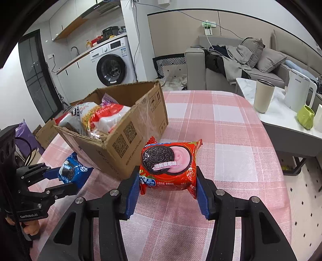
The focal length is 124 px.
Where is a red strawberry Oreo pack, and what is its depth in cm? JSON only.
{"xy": [169, 165], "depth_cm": 10.5}
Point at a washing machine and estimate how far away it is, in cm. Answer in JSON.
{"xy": [112, 64], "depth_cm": 136.9}
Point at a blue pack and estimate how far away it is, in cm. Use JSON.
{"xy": [73, 170], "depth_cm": 14.4}
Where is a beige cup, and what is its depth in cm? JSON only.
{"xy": [264, 96], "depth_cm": 34.9}
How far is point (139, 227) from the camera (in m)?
0.133
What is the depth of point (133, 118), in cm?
14.8
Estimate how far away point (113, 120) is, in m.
0.140
